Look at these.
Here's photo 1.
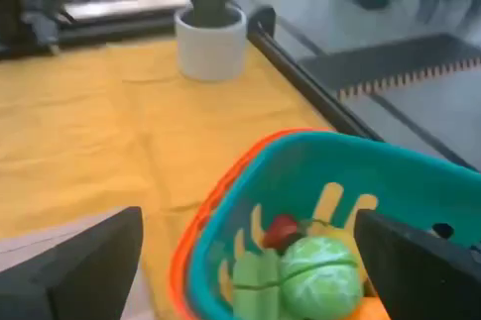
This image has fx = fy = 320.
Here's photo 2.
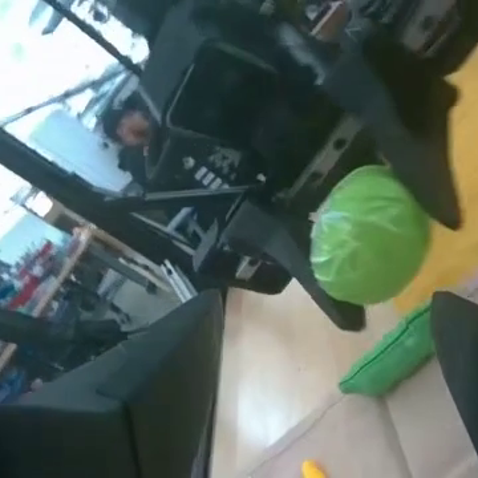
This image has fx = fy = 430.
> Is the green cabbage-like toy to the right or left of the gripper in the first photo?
right
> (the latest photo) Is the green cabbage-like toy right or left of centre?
right
